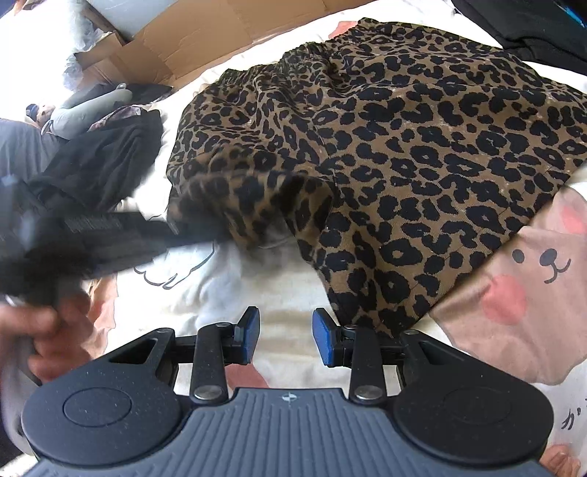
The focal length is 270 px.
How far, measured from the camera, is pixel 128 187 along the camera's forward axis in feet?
1.40

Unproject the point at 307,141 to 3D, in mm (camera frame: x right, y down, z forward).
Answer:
(15, -104, 249)

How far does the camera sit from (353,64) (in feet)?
0.90

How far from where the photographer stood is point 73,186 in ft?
1.33

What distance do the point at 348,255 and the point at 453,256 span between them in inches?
3.02

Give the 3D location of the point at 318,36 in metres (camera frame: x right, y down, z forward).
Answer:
(0.048, -0.379, 0.378)

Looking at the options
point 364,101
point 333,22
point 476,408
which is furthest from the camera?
point 333,22

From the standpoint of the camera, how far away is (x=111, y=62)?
0.55 meters

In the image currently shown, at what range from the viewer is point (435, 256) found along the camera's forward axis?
17.4 centimetres

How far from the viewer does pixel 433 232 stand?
0.18 meters

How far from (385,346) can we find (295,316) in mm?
132

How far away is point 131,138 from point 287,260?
0.40 metres

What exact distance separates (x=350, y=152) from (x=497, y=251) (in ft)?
0.48

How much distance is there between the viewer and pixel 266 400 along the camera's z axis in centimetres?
5.5

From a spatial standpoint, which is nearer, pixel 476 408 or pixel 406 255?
pixel 476 408

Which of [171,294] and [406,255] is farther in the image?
[171,294]

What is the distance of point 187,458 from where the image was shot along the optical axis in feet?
0.12

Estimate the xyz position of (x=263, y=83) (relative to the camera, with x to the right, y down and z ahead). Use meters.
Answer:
(-0.037, -0.221, 0.316)

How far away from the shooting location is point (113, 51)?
515 millimetres

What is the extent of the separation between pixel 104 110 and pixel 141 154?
0.32 m

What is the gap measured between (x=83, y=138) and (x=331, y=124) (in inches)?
22.64

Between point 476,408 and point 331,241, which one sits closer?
point 476,408

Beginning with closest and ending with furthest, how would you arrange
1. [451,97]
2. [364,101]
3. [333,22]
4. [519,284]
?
[519,284] < [451,97] < [364,101] < [333,22]
